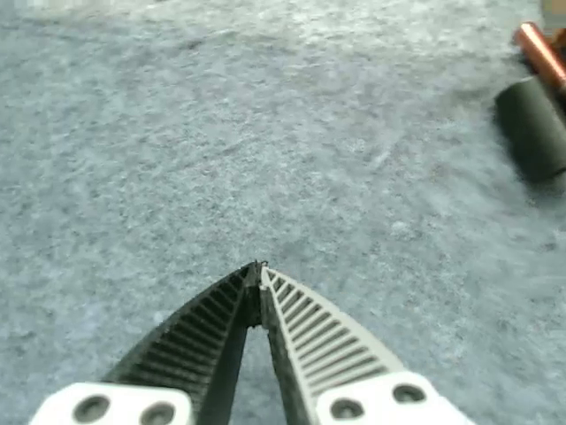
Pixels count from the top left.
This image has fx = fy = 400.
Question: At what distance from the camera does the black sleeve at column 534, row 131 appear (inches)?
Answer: 5.5

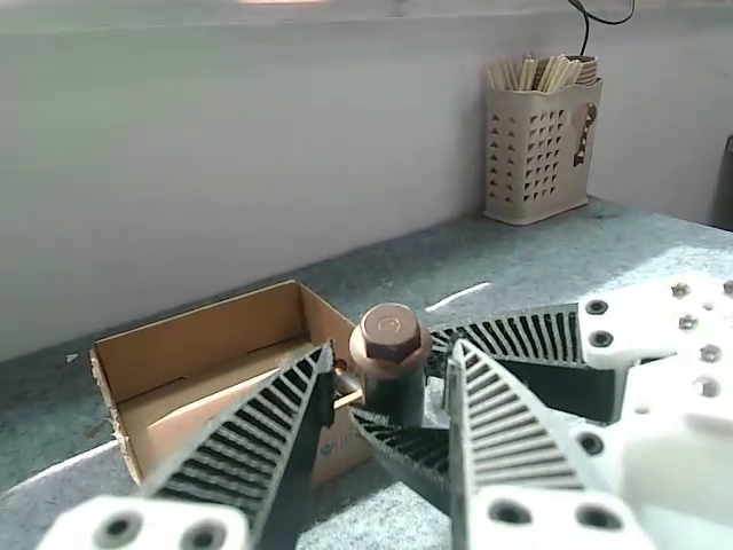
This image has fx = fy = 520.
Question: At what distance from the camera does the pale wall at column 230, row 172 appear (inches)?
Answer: 18.8

